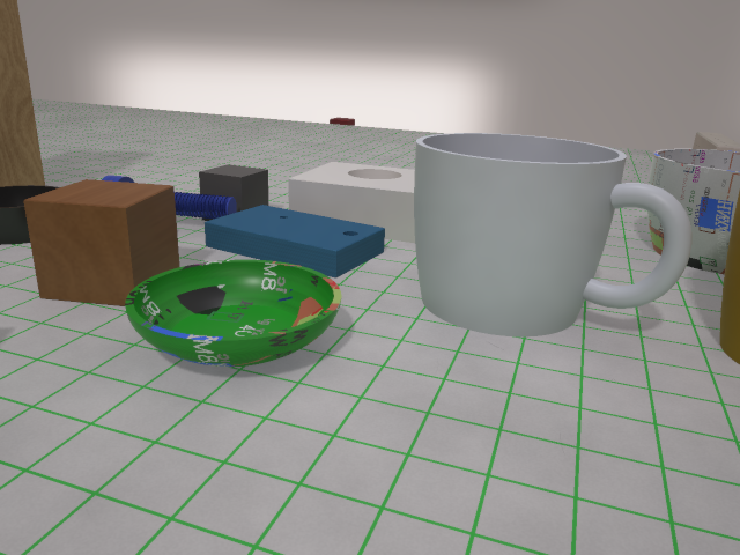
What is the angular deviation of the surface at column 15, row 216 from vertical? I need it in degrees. 5
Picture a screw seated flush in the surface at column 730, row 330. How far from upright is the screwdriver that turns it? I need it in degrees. 80
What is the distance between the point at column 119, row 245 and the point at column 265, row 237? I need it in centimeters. 8.9
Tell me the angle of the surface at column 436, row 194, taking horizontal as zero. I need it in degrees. 88
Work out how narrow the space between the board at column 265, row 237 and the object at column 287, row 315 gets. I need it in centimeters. 4.5
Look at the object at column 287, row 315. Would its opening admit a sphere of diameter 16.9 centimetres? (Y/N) N
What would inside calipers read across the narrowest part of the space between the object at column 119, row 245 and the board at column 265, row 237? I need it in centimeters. 4.2
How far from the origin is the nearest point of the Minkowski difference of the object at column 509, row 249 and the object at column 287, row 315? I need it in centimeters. 4.5
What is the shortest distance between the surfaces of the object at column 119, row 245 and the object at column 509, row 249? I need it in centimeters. 12.1
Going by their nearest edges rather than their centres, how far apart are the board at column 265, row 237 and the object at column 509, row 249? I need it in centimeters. 4.3
